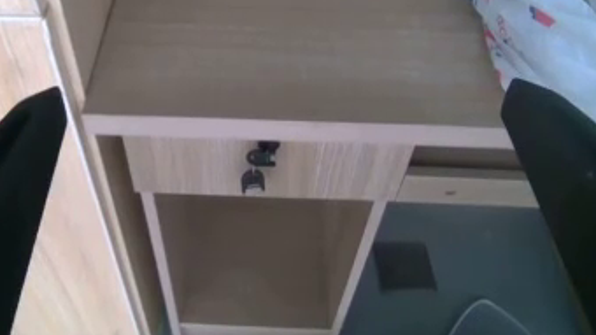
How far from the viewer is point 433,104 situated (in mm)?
557

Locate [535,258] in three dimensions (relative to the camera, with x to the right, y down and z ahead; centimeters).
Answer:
(49.3, 18.9, 128.6)

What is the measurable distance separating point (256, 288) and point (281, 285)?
4.6 cm

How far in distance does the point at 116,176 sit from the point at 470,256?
33.95 inches

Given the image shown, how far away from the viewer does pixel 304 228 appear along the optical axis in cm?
113.7

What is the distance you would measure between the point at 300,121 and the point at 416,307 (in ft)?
2.526

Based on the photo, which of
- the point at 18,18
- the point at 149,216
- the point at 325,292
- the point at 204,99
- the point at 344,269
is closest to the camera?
the point at 18,18

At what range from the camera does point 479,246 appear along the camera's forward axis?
1.286 metres

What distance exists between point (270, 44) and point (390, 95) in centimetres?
13.2

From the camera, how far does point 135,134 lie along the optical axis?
53.2 centimetres

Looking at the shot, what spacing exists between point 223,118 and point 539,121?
42.0 cm

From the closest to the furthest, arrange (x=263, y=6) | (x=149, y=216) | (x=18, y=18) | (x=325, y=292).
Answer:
(x=18, y=18)
(x=263, y=6)
(x=149, y=216)
(x=325, y=292)

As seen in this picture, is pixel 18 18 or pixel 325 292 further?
pixel 325 292

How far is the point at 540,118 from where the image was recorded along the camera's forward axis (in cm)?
12.3

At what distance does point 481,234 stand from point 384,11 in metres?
0.797

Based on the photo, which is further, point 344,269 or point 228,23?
point 344,269

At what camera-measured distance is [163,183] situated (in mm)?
621

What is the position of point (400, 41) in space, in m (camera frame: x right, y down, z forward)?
(0.106, -0.131, 0.606)

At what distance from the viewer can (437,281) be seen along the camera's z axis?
1228mm

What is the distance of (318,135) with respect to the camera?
0.542 metres

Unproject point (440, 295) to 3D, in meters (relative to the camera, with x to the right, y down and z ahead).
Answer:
(0.282, 0.255, 1.212)

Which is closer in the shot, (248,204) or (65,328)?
(65,328)

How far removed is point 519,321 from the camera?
1200 millimetres
